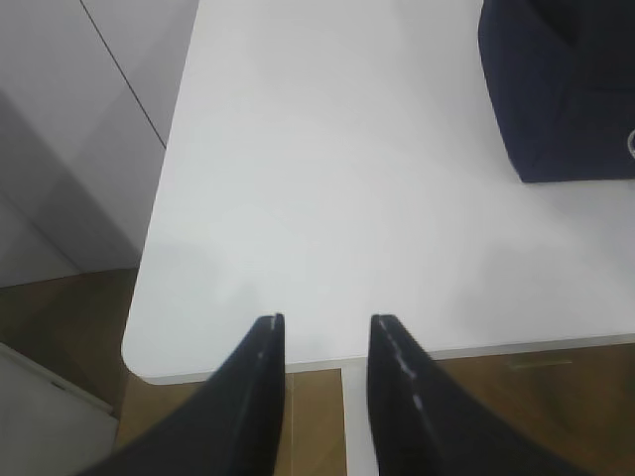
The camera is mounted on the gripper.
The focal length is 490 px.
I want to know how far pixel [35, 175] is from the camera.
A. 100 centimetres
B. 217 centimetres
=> A
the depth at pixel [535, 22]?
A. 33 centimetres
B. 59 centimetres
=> A
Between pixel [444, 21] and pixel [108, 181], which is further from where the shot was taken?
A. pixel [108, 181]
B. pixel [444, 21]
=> A
